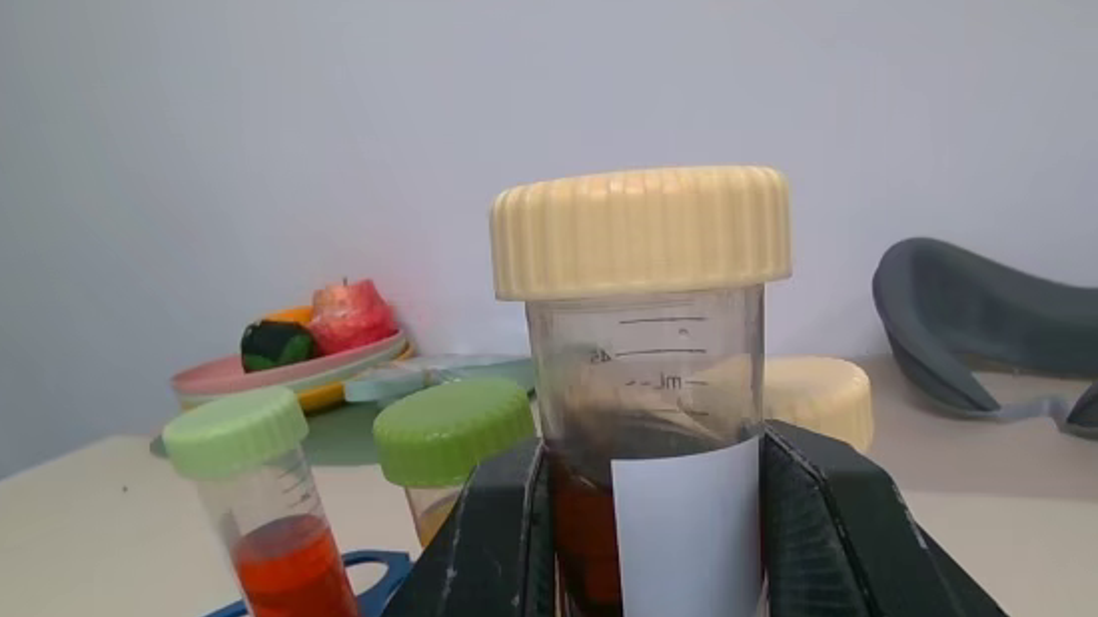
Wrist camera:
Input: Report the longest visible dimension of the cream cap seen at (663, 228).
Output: 3.2 cm
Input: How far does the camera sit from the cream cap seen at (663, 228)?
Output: 7.7 cm
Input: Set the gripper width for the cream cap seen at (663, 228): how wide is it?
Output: 1.2 cm
